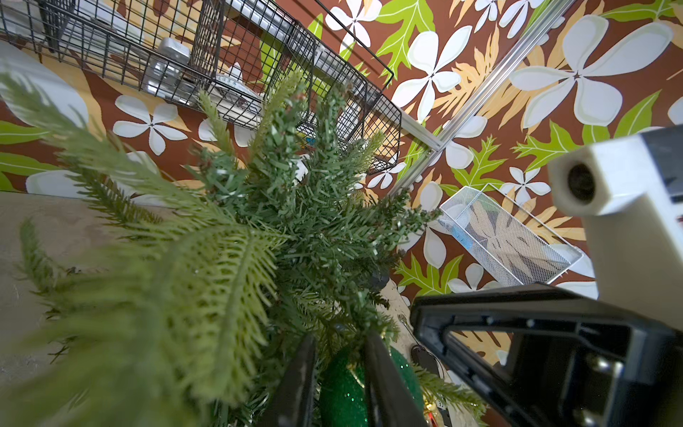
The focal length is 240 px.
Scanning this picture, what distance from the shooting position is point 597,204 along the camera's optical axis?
110mm

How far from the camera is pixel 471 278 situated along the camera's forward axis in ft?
2.287

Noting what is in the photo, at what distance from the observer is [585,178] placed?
117 mm

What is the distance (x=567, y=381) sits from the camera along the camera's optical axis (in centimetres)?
9.9

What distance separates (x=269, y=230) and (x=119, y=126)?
41.5 centimetres

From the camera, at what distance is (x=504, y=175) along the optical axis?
0.664 metres

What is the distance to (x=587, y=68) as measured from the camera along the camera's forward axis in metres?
0.566

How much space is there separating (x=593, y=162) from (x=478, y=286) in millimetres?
676

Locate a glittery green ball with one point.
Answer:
(343, 391)

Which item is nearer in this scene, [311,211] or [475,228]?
[311,211]

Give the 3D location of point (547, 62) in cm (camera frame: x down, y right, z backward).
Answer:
(-36.5, 54.3, -62.4)

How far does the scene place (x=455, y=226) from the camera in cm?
62.1

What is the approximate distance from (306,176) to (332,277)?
2.33 inches

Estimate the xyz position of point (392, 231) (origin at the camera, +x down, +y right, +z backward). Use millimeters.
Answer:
(11, 32, -143)

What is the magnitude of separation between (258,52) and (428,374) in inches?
17.64

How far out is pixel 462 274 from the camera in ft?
2.349

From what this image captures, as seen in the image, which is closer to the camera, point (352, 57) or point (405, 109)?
point (352, 57)

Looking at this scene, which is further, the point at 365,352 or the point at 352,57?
the point at 352,57
